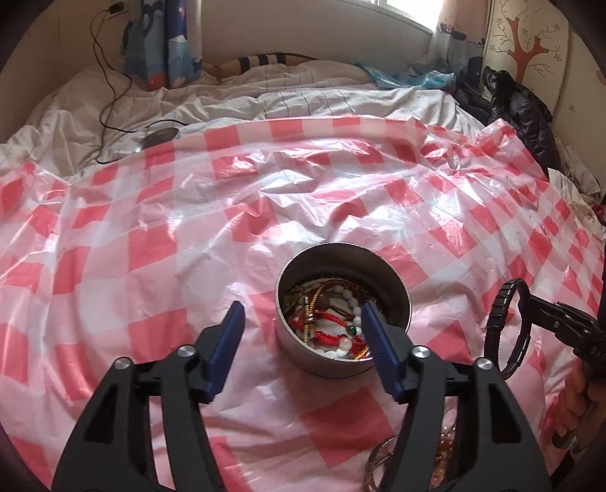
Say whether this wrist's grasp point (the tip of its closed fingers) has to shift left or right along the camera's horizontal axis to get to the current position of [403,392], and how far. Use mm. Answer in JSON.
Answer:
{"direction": "right", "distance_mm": 33}

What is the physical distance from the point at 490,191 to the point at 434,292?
326 mm

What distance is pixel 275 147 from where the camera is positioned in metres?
0.346

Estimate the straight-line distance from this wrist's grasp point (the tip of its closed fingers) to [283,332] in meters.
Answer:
0.031

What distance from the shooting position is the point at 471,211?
0.957 feet

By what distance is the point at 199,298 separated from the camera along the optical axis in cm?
17.2

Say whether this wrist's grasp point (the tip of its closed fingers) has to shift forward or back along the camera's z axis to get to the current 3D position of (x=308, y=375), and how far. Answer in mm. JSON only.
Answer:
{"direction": "forward", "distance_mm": 26}

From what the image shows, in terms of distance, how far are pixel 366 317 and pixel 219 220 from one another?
0.184 metres

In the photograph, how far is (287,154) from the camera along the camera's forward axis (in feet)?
1.066

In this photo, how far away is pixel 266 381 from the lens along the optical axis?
0.493ft

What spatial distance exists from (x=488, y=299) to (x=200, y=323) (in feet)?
0.977

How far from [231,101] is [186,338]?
1.832 ft

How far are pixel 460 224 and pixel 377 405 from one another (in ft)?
0.848

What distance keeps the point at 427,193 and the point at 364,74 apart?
0.713 meters

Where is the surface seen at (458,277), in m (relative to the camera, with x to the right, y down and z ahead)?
(0.170, 0.034, 0.211)

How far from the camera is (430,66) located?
2.625 feet

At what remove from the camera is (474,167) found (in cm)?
44.4

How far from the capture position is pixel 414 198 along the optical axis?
0.317 metres

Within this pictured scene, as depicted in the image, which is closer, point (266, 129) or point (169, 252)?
point (169, 252)

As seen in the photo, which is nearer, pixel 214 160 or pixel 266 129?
pixel 214 160

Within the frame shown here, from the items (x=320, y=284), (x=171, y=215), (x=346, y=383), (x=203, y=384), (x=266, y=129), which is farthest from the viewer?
(x=266, y=129)

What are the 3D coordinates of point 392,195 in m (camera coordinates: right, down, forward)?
(0.133, -0.074, 0.315)

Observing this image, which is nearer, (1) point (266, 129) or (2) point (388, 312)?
(2) point (388, 312)

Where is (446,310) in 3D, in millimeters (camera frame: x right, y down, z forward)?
(144, 63, 193)

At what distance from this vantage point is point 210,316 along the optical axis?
16.7 centimetres

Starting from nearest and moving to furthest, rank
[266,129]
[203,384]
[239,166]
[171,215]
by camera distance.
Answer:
[203,384]
[171,215]
[239,166]
[266,129]

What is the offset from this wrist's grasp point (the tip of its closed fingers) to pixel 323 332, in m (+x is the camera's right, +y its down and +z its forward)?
(0.017, 0.030, 0.038)
